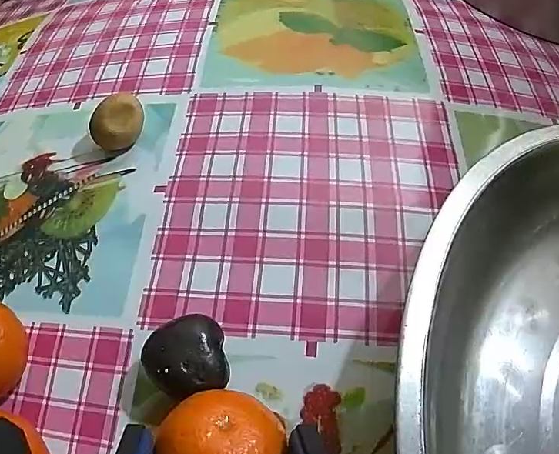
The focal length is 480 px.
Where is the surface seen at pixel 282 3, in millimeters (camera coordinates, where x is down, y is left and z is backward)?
(-140, -6, -272)

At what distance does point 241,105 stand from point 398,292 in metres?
0.12

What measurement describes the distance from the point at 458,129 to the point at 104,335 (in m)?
0.18

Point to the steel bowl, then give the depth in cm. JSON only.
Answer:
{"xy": [488, 282], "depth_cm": 15.3}

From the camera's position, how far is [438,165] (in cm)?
19.5

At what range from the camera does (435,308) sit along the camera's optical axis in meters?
0.12

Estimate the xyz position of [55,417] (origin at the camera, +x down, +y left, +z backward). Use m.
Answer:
(0.064, 0.077, -0.139)

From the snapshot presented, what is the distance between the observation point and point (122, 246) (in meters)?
0.18

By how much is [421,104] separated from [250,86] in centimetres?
8.2

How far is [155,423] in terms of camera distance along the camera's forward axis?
0.453 ft

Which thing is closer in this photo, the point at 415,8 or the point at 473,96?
the point at 473,96

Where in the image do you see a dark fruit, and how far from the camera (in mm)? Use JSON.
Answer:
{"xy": [184, 355], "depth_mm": 131}

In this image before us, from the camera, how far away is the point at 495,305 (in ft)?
0.50

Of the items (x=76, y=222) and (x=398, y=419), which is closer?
(x=398, y=419)

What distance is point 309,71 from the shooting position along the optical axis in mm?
230

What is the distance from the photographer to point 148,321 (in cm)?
15.8

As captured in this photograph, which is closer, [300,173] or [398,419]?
[398,419]

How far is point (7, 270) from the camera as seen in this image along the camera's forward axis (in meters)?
0.17

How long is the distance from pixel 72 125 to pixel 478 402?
218 millimetres
